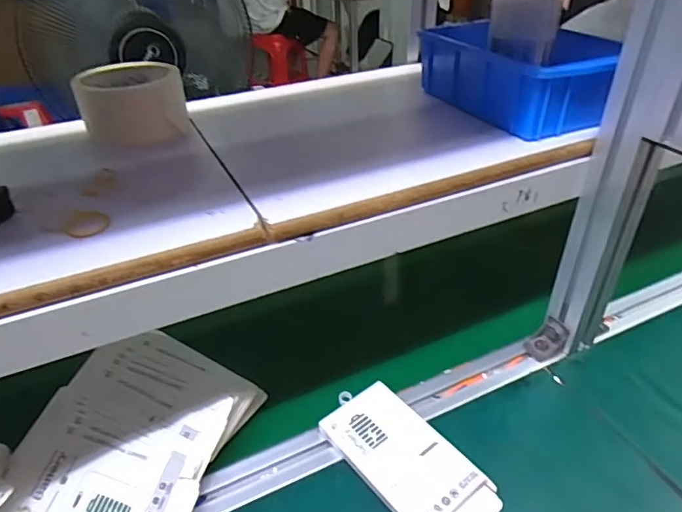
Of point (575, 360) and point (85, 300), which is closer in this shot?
point (85, 300)

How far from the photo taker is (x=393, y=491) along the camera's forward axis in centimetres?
41.3

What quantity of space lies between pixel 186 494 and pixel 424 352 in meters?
0.30

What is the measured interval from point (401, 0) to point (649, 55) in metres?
0.36

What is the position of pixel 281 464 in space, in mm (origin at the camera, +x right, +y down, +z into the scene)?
(-54, 188, 451)

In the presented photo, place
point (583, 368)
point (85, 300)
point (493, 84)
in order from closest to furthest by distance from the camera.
1. point (85, 300)
2. point (493, 84)
3. point (583, 368)

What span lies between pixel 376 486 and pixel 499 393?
166 millimetres

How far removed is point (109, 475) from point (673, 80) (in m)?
0.54

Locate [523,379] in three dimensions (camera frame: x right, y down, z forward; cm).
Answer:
(18.8, 12.7, 51.4)

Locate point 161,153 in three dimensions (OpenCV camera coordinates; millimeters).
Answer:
(-182, -104, 509)

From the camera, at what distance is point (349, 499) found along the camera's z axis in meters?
0.41

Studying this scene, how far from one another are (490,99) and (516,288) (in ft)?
1.62

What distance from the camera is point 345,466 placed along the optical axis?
44.2 centimetres

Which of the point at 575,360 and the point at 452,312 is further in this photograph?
the point at 452,312

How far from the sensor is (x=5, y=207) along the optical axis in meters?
0.36

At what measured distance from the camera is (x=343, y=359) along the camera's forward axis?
66.4 centimetres

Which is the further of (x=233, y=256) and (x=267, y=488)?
(x=267, y=488)

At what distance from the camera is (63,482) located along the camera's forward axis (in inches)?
16.31

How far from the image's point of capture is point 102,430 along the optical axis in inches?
17.26

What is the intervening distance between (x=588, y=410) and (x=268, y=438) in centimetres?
31.8

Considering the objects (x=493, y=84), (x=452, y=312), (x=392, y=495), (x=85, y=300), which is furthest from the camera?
(x=452, y=312)

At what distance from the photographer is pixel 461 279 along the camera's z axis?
0.88 meters

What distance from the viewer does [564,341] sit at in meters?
0.53
